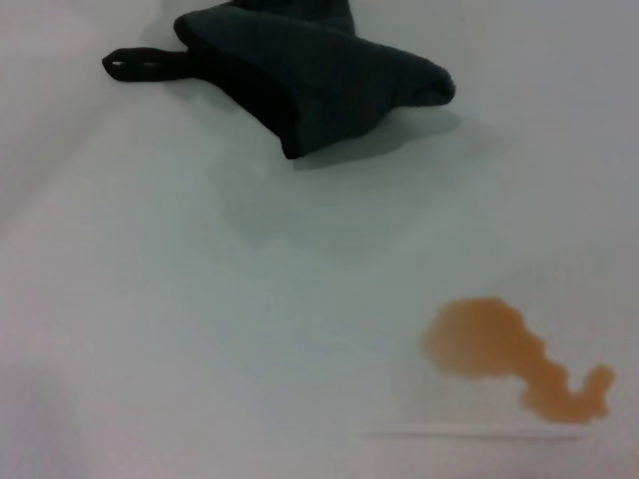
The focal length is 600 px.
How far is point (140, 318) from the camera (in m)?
0.24
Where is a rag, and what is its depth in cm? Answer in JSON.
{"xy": [319, 70], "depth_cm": 26.4}
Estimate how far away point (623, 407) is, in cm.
22.5
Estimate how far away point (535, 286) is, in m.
0.25
